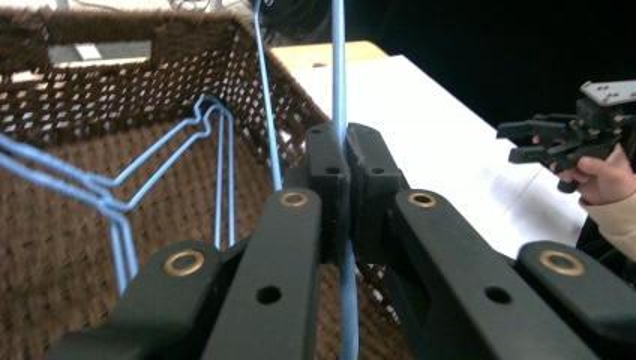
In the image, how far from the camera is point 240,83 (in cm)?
37.0

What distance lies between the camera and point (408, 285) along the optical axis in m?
0.08

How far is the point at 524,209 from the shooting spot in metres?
0.52

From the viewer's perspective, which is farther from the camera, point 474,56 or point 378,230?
point 474,56

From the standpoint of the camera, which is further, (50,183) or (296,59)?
(296,59)

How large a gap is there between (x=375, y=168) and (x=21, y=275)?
0.27 metres

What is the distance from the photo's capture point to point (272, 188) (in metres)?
0.35

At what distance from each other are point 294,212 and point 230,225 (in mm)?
245

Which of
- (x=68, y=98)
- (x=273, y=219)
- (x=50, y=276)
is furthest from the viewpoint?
(x=68, y=98)

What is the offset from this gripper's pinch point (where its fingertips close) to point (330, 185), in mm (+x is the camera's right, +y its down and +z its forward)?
(-1, 6, -18)

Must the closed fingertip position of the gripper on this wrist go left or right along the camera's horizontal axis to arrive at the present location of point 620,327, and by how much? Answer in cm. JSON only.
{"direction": "right", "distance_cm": 4.1}

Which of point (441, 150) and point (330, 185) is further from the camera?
point (441, 150)

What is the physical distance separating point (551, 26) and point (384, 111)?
773mm

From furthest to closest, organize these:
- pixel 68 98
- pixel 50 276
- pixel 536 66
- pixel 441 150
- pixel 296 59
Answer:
1. pixel 536 66
2. pixel 296 59
3. pixel 441 150
4. pixel 68 98
5. pixel 50 276

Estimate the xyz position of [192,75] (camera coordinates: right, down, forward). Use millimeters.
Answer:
(-141, -117, 364)

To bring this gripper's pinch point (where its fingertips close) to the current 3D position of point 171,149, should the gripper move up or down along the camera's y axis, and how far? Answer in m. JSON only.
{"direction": "up", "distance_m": 0.028}

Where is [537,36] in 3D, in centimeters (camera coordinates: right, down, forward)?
(67.5, -44.1, 99.2)

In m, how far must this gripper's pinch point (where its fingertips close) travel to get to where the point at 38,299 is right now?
0.24

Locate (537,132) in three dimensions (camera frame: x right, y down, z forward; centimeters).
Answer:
(33.1, -7.2, 48.6)

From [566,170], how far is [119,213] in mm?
567

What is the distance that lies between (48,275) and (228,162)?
18.1 cm

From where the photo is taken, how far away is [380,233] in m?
0.09

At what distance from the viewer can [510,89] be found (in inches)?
42.82

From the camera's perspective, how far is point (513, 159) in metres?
0.45

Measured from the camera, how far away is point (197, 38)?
333 millimetres

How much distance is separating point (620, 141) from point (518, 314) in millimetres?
559

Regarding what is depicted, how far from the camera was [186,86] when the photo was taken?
1.214ft
